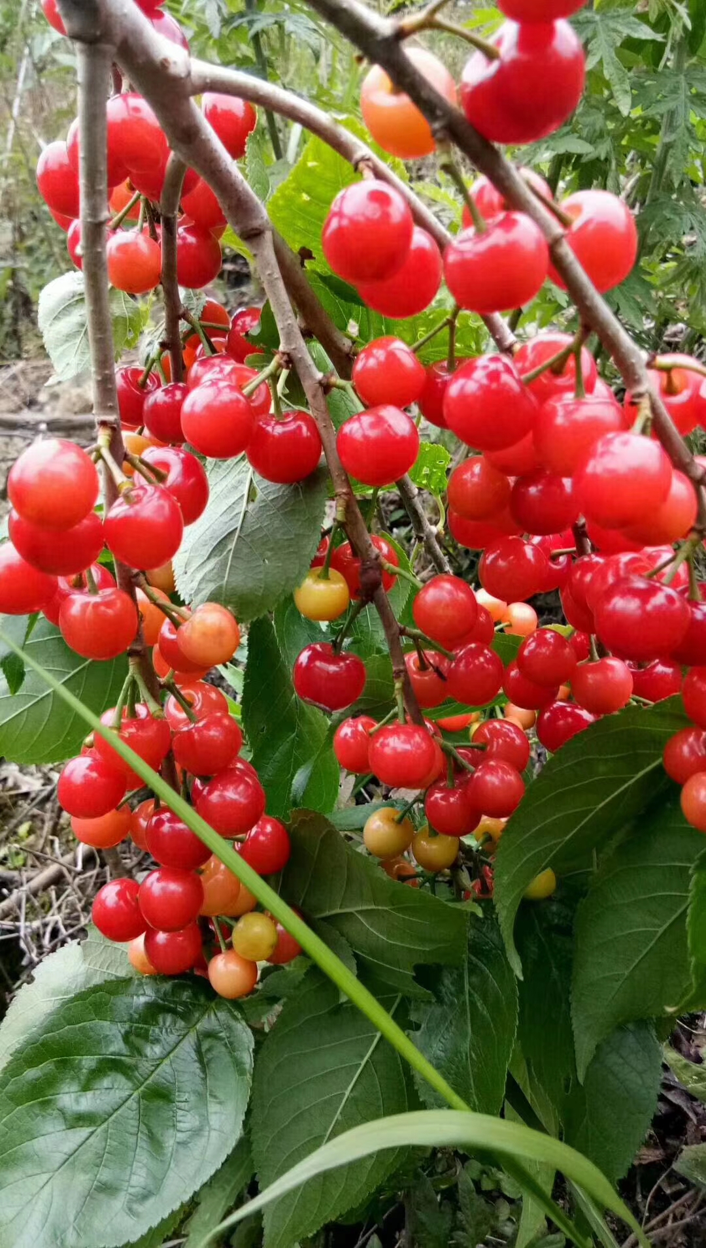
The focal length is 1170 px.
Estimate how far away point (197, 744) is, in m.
0.23
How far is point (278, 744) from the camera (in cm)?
29.5
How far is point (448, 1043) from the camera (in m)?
0.27
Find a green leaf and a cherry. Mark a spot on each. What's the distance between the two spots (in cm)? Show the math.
Green leaf: pixel (635, 930), depth ≈ 24.1 cm
Cherry: pixel (523, 83), depth ≈ 15.3 cm
Offset in the image plane ≈ 13.8 cm
Depth offset = 24.1 - 15.3 = 8.8 cm
Distance = sqrt(offset in the image plane^2 + depth offset^2) = sqrt(13.8^2 + 8.8^2) = 16.4 cm
